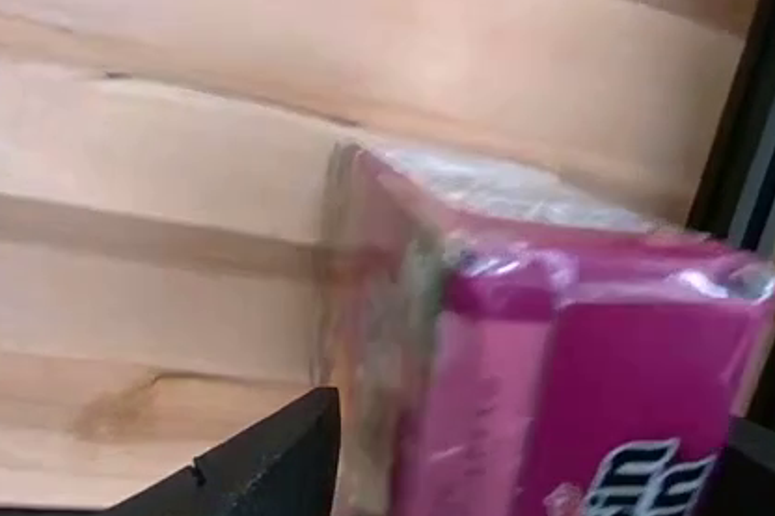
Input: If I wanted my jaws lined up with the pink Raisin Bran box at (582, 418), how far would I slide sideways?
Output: Right by 5 millimetres
